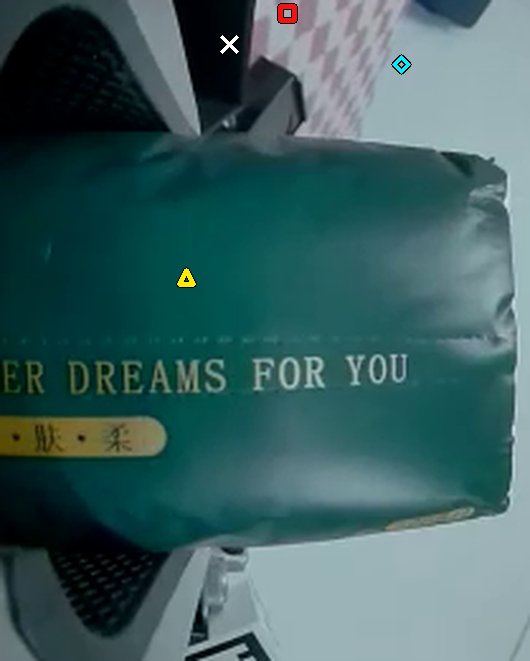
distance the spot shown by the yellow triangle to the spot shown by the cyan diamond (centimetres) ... 200
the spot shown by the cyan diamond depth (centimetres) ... 151
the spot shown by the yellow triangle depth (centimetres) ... 7
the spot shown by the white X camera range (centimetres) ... 38
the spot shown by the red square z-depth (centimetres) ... 52
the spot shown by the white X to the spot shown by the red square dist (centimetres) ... 24
